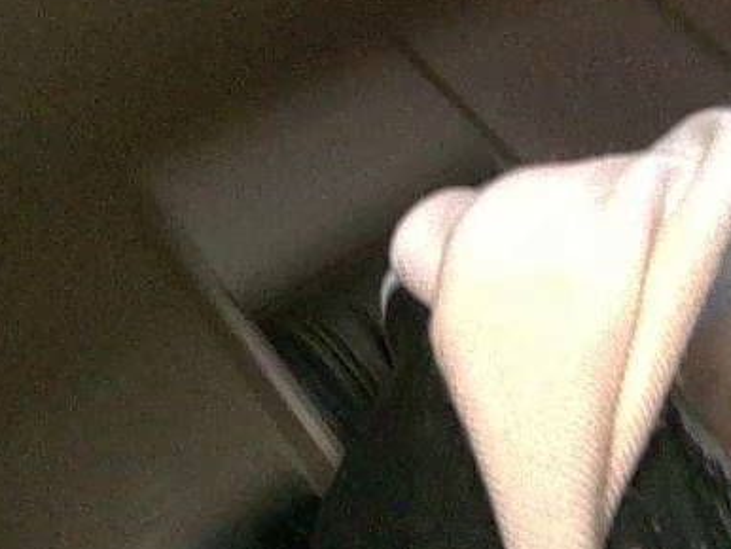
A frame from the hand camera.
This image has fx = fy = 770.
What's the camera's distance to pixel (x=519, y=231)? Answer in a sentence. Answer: The z-distance from the camera to pixel (x=519, y=231) is 0.072 m.
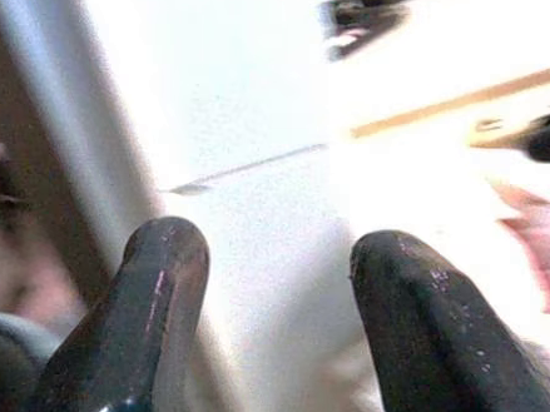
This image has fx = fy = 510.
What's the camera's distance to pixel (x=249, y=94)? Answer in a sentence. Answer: The z-distance from the camera to pixel (x=249, y=94) is 0.357 m.
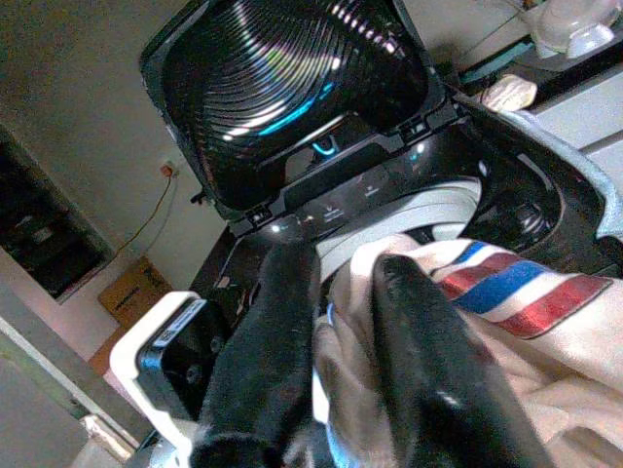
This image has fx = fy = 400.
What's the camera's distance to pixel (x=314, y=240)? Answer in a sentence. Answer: The z-distance from the camera to pixel (x=314, y=240) is 0.839 m.
